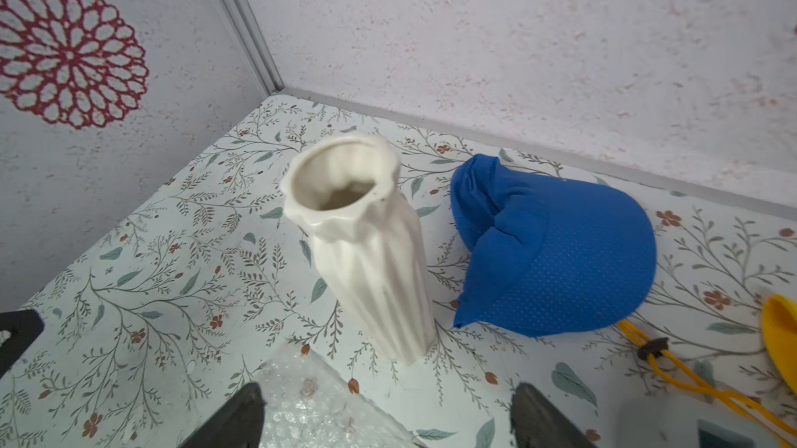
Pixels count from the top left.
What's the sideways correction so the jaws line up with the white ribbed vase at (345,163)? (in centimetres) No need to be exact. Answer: Around 2 centimetres left.
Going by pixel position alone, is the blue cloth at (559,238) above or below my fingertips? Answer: The blue cloth at (559,238) appears above the fingertips in the image.
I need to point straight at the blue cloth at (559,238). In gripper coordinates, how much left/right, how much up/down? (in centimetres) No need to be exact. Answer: The gripper should go 14 centimetres right and 3 centimetres down.
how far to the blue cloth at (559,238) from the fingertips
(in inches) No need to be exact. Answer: The blue cloth at (559,238) is 8 inches away.
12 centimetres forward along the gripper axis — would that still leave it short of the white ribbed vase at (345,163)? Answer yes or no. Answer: No.
